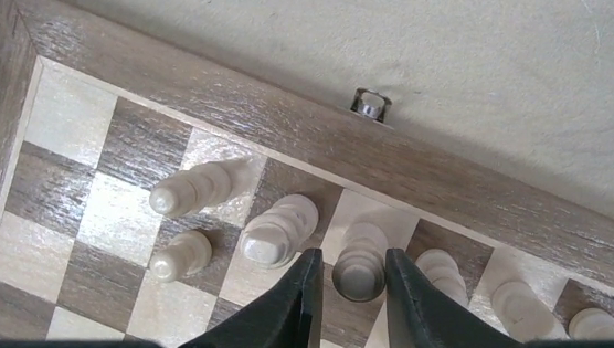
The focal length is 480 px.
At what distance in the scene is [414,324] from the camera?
84 millimetres

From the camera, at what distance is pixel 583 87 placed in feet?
0.610

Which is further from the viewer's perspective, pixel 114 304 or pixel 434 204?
pixel 114 304

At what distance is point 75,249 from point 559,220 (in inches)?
7.41

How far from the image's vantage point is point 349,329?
18.5 centimetres

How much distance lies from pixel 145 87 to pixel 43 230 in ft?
0.234

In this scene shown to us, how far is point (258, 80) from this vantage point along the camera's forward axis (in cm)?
18.2

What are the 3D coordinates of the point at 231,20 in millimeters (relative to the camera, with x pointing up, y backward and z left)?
(63, -207, 30)

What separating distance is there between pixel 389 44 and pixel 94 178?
0.128 m

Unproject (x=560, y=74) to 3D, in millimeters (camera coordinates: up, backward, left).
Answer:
(40, -187, -103)

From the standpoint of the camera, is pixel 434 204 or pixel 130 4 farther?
pixel 130 4

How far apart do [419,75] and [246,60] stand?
0.235 feet

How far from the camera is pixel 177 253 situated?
0.169 metres

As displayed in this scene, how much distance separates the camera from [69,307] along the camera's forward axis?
20.2 centimetres

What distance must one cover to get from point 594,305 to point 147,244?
175mm

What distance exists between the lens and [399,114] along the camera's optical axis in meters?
0.199

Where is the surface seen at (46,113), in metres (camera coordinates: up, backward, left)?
(0.023, -0.196, 0.099)

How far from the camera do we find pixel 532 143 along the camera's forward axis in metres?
0.191

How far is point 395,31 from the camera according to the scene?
0.644 feet

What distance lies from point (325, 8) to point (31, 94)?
11.8 cm
